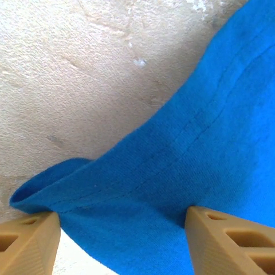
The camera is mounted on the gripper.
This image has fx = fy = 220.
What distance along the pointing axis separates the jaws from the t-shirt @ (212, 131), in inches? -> 0.6
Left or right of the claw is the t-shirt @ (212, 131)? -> right
